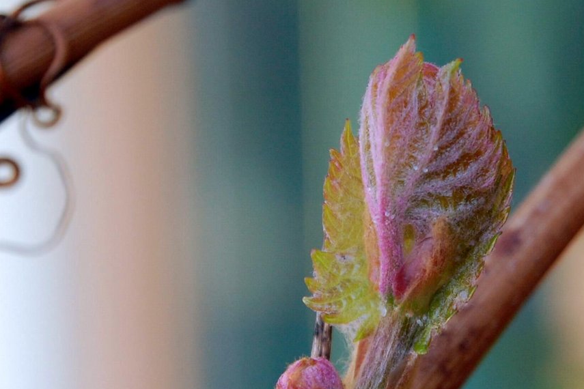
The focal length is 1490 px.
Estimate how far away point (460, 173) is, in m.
0.20
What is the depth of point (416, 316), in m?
0.20
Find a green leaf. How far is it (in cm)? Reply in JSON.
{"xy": [345, 249], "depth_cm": 20.9}
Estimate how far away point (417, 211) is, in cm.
20.3
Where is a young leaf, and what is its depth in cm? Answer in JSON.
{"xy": [397, 247], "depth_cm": 20.3}
